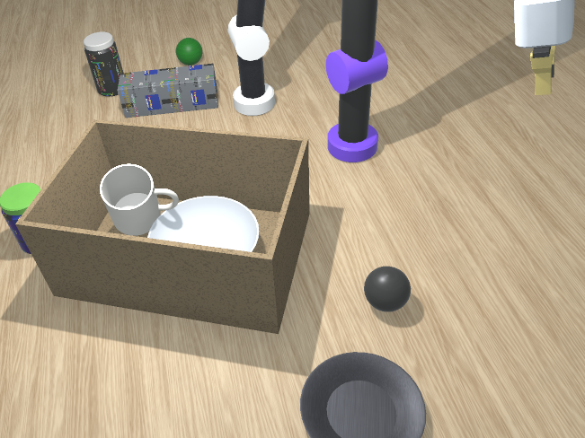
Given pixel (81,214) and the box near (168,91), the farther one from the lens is the box near (168,91).
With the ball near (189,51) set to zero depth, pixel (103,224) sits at -35 cm.
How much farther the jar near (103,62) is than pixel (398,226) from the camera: 26 cm.
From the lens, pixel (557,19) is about 61 cm away.
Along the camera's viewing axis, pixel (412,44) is 145 cm out.
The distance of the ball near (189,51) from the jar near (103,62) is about 21 cm.
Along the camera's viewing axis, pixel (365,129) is 111 cm out.
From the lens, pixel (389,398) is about 77 cm away.
